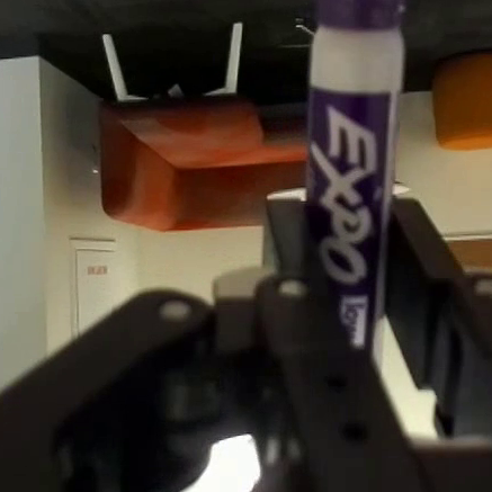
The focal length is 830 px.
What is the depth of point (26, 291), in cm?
352.2
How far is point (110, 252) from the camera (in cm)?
436.4
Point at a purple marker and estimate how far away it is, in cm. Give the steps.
Pixel: (360, 61)
Endpoints: (307, 107), (395, 110)
Span in pixels = sqrt((395 - 307)**2 + (110 - 107)**2) = 88 px
Real span ~ 1.6 cm
Distance from the camera = focal length * real span / span in pixels = 830 * 1.6 / 88 = 15.1 cm
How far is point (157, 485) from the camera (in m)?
0.118
